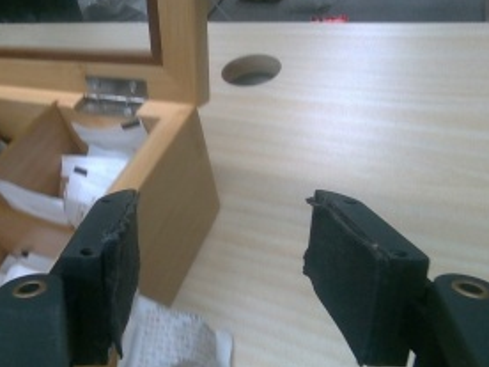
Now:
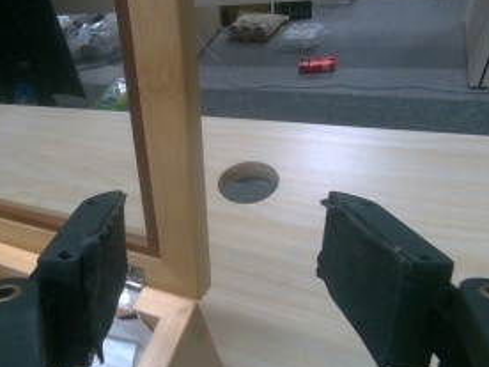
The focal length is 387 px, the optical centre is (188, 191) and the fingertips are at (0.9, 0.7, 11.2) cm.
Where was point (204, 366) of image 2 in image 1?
[202, 185]
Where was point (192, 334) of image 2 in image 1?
[189, 138]
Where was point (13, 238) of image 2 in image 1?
[24, 78]
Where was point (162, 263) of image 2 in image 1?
[164, 72]
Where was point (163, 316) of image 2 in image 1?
[163, 117]
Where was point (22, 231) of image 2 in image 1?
[32, 68]
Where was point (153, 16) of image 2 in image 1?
out of view
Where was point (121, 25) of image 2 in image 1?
out of view
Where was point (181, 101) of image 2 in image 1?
out of view
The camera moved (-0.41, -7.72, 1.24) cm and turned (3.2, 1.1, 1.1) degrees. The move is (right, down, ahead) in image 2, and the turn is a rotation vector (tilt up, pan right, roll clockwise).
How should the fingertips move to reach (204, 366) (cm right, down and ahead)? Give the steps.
Match in image 1: (202, 185)
Lens distortion: small
With the camera's turn undone = (202, 185) rotated by (-3.2, -1.1, -1.1) degrees = (195, 206)
Parallax in y = 206 - 366 = -160 px
Pixels from centre = 206 - 191 = 15 px
Depth = (focal length * move down - pixels from centre * move ahead) / parallax = (387 * (-7.72) - 15 * 1.24) / (-160) = (-2987.64 - 18.6) / (-160) = -3006.24 / (-160) = 18.8 cm
Right of the camera = (x - centre x) * depth / focal length = (204 - 188) * 18.8 / 387 = 0.8 cm
Down from the camera = (y - centre y) * depth / focal length = (366 - 191) * 18.8 / 387 = 8.5 cm
Offset = (right, down, depth) - fingertips = (0.8, 8.5, 18.8) - (0.9, 0.7, 11.2) = (-0.1, 7.8, 7.6) cm
If I closed now, would that point be between the fingertips? no
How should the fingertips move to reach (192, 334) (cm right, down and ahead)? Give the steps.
Match in image 1: (189, 138)
Lens distortion: small
With the camera's turn undone = (189, 138) rotated by (-3.2, -1.1, -1.1) degrees = (181, 160)
Parallax in y = 160 - 334 = -174 px
Pixels from centre = 160 - 191 = -31 px
Depth = (focal length * move down - pixels from centre * move ahead) / parallax = (387 * (-7.72) - (-31) * 1.24) / (-174) = (-2987.64 - (-38.44)) / (-174) = -2949.2 / (-174) = 16.9 cm
Right of the camera = (x - centre x) * depth / focal length = (192 - 188) * 16.9 / 387 = 0.2 cm
Down from the camera = (y - centre y) * depth / focal length = (334 - 191) * 16.9 / 387 = 6.2 cm
Offset = (right, down, depth) - fingertips = (0.2, 6.2, 16.9) - (0.9, 0.7, 11.2) = (-0.7, 5.5, 5.7) cm
If I closed now, would that point be between the fingertips? no
